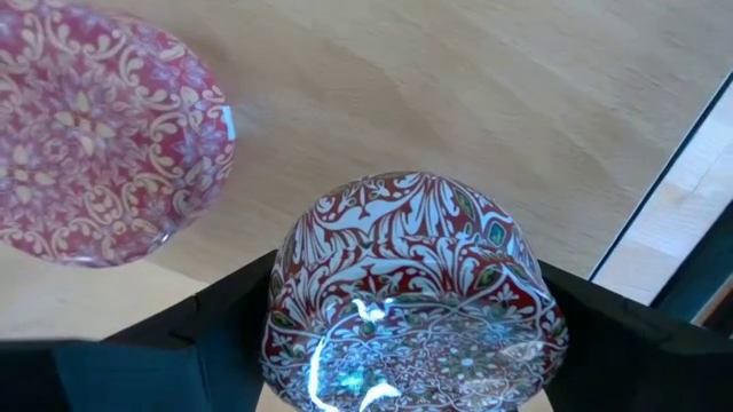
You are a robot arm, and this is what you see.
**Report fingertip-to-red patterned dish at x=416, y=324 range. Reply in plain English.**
Straight-line range from the fingertips to the red patterned dish at x=416, y=324: 39 millimetres.

